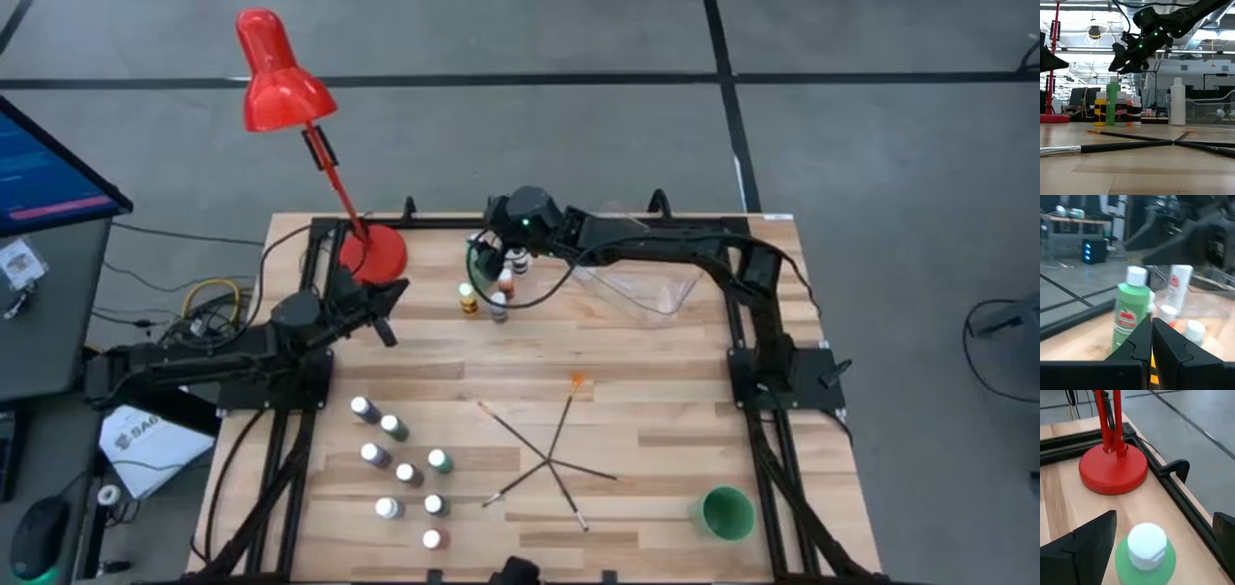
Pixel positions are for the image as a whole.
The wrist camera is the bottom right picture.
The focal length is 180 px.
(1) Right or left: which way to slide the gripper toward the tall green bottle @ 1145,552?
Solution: That's left.
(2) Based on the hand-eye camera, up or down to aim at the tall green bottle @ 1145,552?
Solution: Down from the camera's view.
